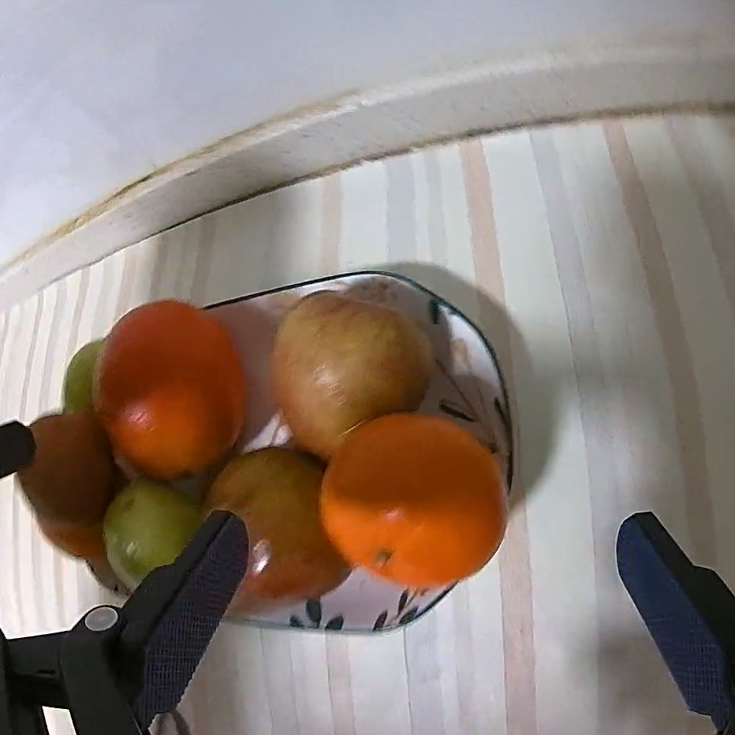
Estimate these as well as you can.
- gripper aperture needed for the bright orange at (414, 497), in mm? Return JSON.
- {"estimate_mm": 60}
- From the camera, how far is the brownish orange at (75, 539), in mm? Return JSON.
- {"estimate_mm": 196}
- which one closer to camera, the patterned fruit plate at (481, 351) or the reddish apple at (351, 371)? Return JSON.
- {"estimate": "reddish apple"}
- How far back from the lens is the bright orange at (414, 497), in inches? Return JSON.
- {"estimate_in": 5.5}
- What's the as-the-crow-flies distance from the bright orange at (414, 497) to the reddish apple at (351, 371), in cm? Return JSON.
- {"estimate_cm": 5.0}
